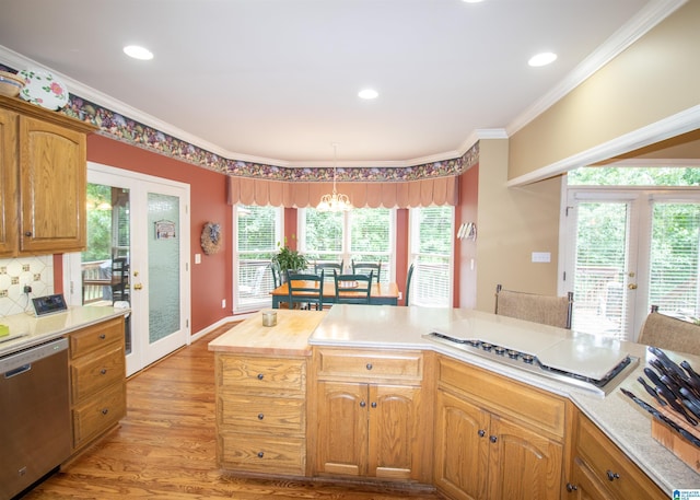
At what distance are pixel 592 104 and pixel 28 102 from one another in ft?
11.8

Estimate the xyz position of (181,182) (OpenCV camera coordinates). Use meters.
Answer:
(-2.07, -0.83, 4.06)

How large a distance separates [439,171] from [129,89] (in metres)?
3.88

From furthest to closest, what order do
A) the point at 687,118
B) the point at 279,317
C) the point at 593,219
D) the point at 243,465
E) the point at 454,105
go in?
1. the point at 593,219
2. the point at 454,105
3. the point at 279,317
4. the point at 243,465
5. the point at 687,118

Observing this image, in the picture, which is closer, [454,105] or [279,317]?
[279,317]

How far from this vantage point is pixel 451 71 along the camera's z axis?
94.4 inches

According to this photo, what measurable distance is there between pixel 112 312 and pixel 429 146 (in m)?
3.92

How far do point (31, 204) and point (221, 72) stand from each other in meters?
1.50

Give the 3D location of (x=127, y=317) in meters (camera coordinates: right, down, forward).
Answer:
(-2.22, 0.68, 3.31)

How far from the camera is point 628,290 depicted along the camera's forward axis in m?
3.76

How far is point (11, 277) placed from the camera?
7.38 ft

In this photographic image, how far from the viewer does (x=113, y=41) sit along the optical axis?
2.05 metres

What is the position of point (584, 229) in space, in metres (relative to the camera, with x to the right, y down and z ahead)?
(2.65, -0.23, 3.73)

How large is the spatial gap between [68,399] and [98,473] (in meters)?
0.49

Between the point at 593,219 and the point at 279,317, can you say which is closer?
the point at 279,317

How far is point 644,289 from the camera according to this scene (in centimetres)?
372

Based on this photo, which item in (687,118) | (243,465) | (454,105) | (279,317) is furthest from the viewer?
(454,105)

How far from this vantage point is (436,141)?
4242 millimetres

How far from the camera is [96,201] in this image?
9.71 ft

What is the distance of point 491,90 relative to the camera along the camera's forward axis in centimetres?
271

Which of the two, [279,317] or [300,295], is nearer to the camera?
[279,317]

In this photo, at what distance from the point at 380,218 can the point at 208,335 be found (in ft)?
10.5

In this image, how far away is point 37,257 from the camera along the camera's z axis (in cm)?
242
